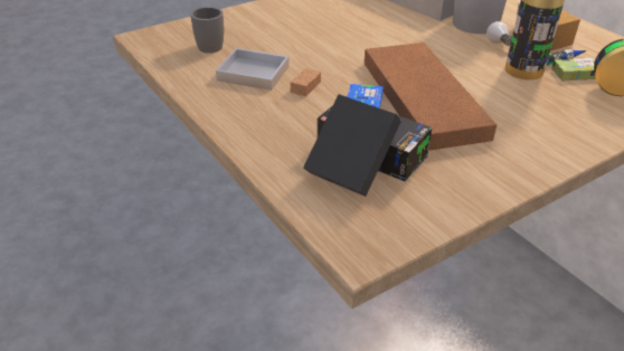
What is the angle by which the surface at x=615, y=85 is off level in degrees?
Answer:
Roughly 90 degrees
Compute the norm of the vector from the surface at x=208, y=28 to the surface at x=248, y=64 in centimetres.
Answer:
Roughly 9.0 cm
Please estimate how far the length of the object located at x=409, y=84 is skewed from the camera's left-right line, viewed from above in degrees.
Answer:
Roughly 75 degrees
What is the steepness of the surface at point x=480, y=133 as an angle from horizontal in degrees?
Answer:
Roughly 89 degrees
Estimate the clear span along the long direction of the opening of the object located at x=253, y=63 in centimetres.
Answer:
Roughly 8.6 cm
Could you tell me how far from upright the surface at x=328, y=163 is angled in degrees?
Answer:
Roughly 49 degrees
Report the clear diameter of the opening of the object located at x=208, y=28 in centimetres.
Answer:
Roughly 4.6 cm
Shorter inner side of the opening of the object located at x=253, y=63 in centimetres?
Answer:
Roughly 7.4 cm
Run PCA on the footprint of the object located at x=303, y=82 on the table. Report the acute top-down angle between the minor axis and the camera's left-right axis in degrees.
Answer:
Roughly 26 degrees
